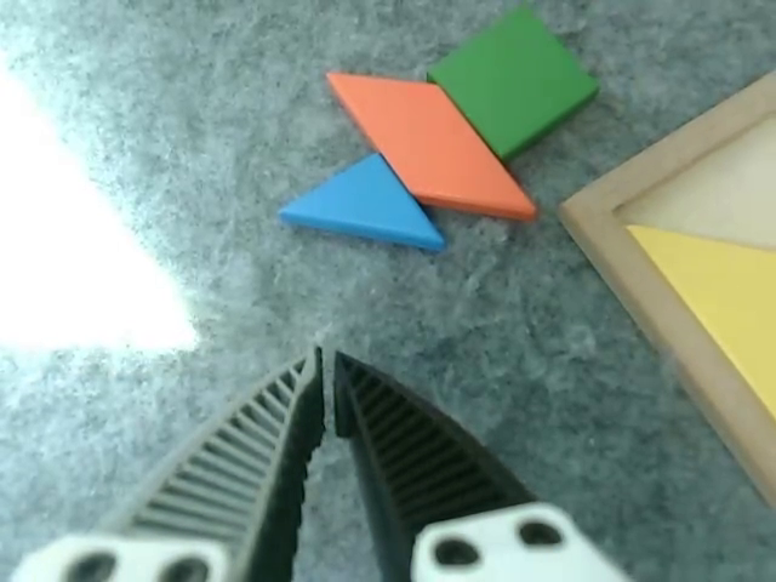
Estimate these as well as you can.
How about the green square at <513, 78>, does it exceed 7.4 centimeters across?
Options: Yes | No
No
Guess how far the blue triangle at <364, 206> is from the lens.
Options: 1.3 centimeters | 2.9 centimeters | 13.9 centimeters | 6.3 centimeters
13.9 centimeters
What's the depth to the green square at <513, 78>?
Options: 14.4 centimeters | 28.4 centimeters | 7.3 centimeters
14.4 centimeters
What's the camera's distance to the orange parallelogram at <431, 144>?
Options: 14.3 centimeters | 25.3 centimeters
14.3 centimeters
